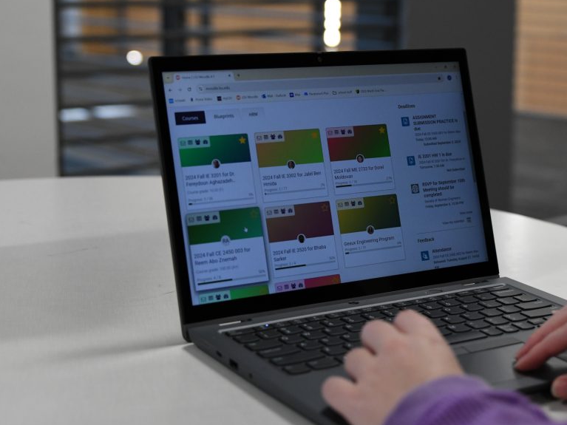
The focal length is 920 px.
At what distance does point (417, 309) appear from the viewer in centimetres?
76

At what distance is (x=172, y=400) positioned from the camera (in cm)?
64

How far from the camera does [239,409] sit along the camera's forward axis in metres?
0.62

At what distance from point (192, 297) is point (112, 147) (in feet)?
9.69

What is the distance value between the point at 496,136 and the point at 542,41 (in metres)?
2.91

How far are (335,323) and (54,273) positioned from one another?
13.7 inches

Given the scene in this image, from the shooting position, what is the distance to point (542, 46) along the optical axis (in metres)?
5.75

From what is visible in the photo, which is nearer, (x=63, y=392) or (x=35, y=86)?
(x=63, y=392)

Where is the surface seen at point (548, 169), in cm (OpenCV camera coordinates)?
(123, -20, 423)

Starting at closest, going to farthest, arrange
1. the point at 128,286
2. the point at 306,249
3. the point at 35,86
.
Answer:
the point at 306,249 → the point at 128,286 → the point at 35,86

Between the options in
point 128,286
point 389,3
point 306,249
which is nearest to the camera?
point 306,249

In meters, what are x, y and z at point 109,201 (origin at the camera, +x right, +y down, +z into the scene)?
(-0.24, -0.02, 1.25)

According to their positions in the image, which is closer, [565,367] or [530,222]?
[565,367]

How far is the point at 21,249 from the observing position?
40.2 inches

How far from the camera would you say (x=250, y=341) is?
2.28 feet

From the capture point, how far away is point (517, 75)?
5854mm

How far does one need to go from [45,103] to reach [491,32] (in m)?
1.57

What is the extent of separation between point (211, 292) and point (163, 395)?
110mm

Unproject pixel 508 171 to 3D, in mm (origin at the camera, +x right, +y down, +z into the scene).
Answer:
(778, -143, 3146)

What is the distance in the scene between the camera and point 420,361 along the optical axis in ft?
1.79

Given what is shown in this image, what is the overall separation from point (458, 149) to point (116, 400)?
15.5 inches

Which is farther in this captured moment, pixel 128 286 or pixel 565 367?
pixel 128 286

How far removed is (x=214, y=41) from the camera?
15.8 ft
